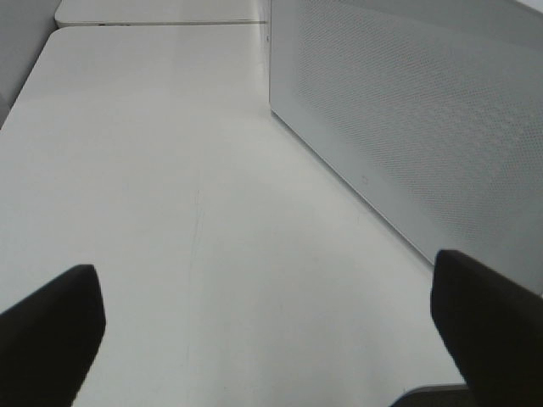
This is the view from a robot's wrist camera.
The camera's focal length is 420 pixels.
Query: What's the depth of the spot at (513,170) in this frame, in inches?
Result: Approximately 11.0 inches.
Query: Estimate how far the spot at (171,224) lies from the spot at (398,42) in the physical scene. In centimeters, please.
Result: Approximately 26.9 centimeters.
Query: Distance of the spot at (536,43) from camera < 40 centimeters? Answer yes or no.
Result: Yes.
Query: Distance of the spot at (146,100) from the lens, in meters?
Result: Approximately 0.560 meters.
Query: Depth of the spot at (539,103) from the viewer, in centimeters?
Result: Approximately 24.8 centimeters.
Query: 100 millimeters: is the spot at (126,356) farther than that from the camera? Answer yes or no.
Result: Yes.
